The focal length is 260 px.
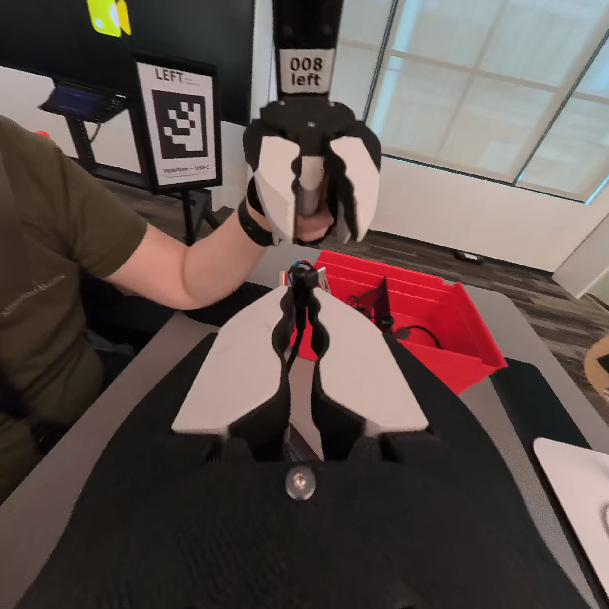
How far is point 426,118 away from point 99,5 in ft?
7.685

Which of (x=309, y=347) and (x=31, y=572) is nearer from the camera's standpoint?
(x=31, y=572)

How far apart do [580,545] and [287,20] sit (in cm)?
56.7

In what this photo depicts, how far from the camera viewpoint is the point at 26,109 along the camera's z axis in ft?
7.668

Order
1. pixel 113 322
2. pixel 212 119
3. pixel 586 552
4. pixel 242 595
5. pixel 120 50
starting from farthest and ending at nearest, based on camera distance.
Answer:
pixel 120 50, pixel 212 119, pixel 113 322, pixel 586 552, pixel 242 595

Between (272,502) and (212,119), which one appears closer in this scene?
(272,502)

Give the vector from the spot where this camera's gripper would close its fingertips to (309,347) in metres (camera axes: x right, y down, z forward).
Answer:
(0.009, 0.074, 0.250)

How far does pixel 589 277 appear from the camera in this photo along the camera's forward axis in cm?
246.3

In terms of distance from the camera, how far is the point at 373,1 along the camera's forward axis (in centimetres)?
193.5

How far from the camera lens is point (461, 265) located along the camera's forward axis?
2.680 metres

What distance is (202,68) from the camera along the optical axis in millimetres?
670

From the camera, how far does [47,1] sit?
1.071m

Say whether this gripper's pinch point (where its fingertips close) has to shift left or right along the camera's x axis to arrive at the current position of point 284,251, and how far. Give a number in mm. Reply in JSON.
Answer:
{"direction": "left", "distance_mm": 52}

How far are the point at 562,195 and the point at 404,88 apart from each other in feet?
6.031

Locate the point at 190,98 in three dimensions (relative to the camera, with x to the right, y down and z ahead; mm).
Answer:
(-305, -548, 681)

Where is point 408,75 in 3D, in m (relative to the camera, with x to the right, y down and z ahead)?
(0.874, -1.925, 2.143)

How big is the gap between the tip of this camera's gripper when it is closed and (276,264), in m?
0.499

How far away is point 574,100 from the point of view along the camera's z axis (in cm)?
207.5

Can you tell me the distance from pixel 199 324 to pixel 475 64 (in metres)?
2.973

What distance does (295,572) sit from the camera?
0.130ft

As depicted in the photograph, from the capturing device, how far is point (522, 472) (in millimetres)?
339

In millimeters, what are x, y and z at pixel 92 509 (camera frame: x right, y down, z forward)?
(-41, 40, 50)

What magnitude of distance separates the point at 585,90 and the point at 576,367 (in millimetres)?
2190

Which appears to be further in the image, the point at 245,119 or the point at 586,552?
the point at 245,119

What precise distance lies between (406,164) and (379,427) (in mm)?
2922

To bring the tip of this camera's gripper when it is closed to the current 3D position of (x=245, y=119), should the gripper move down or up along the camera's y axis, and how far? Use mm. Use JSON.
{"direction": "up", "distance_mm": 849}

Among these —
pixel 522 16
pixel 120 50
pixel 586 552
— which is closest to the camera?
pixel 586 552
